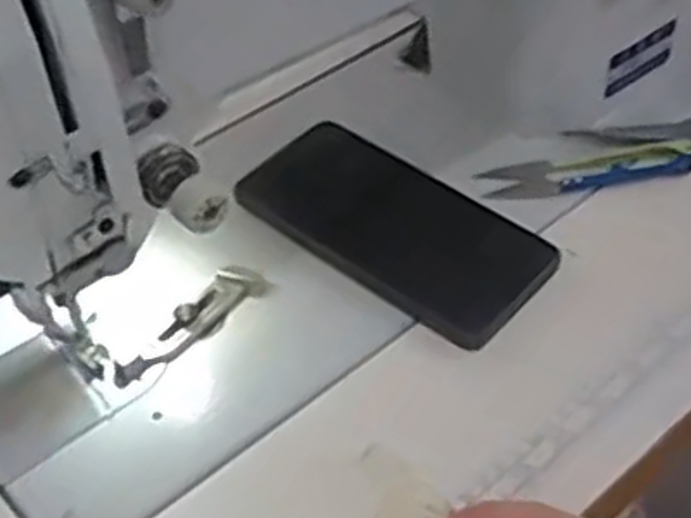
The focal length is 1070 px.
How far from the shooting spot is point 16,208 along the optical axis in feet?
1.267

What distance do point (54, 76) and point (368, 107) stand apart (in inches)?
13.22

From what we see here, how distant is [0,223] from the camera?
38.9 cm

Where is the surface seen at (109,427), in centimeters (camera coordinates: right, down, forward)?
(-10.3, 7.4, 47.7)

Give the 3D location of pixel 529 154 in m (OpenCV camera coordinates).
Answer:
(0.103, -0.059, 0.591)

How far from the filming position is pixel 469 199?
553mm

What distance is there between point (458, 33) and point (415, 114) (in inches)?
3.12

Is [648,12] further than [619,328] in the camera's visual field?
Yes

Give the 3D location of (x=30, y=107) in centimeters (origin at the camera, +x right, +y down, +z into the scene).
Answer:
(-10.5, -5.1, 36.1)

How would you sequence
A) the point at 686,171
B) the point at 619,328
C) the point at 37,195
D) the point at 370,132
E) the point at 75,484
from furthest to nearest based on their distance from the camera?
the point at 370,132, the point at 686,171, the point at 619,328, the point at 75,484, the point at 37,195

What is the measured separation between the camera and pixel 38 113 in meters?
0.364

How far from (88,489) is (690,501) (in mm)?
524

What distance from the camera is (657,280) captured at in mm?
525

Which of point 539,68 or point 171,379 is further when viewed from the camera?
point 539,68

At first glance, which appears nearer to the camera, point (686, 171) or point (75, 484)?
point (75, 484)

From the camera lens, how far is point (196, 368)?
49.7 cm

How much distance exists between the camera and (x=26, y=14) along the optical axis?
1.131 ft

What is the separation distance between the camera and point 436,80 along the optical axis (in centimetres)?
63.9

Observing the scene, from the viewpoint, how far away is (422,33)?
61.3 cm

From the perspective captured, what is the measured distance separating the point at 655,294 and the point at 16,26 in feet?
1.073

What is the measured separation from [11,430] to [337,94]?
305mm

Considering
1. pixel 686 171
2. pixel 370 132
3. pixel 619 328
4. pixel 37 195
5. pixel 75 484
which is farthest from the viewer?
pixel 370 132

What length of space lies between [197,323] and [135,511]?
9.8 centimetres
